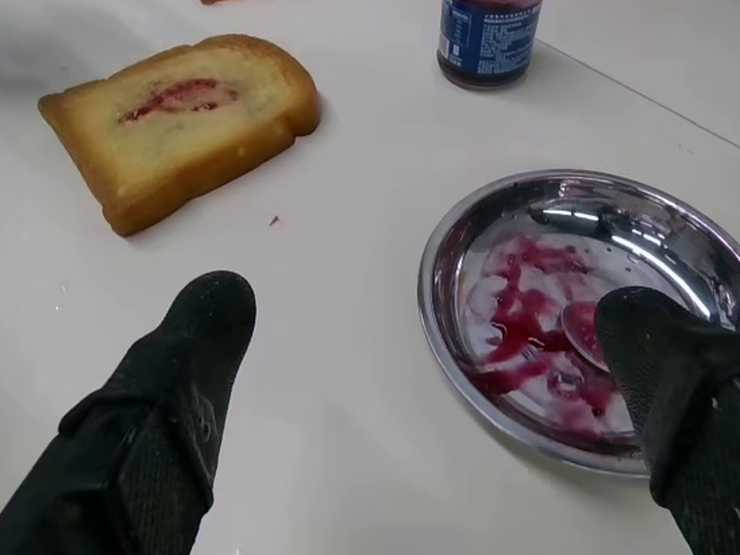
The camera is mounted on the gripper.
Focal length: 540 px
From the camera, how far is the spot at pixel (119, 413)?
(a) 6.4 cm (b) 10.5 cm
a
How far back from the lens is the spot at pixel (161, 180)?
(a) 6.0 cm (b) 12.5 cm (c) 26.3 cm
c
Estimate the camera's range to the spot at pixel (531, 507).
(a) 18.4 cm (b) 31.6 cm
a
